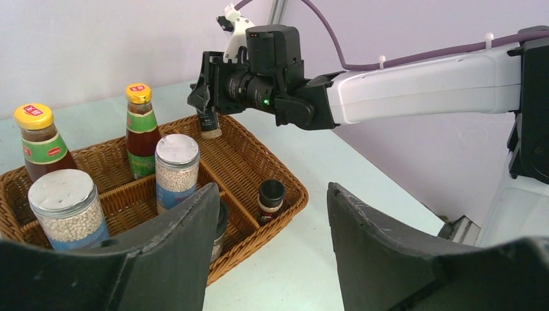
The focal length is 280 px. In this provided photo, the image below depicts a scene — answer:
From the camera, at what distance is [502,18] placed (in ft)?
1.639

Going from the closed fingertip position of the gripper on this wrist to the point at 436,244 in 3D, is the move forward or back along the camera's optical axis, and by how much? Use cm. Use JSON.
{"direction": "back", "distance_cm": 8.2}

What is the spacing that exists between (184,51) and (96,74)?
21.0cm

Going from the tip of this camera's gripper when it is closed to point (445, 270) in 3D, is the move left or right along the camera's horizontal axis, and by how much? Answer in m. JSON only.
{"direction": "right", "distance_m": 0.031}

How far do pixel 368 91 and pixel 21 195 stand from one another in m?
0.499

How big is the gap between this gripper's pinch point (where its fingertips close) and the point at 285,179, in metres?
0.384

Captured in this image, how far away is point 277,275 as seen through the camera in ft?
1.491

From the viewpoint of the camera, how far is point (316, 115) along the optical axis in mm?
349

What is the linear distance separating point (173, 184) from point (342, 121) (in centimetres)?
24.4

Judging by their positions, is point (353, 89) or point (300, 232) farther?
point (300, 232)

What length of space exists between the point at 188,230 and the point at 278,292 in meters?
0.391

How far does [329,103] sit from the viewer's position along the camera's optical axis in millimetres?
332

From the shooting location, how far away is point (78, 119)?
56.6cm

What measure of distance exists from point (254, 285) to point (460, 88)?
14.89 inches

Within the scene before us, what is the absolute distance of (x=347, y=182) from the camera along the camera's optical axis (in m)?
0.650

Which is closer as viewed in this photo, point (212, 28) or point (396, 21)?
point (396, 21)

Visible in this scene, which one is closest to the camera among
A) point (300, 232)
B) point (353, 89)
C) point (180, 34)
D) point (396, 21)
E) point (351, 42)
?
point (353, 89)

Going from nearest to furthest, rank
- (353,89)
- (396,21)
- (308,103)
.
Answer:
1. (353,89)
2. (308,103)
3. (396,21)

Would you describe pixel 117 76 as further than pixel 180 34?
No

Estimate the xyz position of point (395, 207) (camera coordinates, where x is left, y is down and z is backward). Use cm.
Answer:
(-27.5, 11.8, -63.7)

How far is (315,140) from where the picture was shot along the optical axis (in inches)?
28.73

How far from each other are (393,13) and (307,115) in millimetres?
442

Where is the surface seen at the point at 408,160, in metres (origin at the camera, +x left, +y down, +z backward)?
(-0.344, 0.010, -0.718)

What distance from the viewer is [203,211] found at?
113mm

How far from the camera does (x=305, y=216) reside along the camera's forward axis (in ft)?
1.808

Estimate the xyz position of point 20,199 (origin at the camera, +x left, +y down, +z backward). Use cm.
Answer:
(37.1, 6.2, -40.0)

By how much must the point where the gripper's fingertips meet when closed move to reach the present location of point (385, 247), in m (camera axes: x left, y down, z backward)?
(-0.029, 0.006, 0.079)
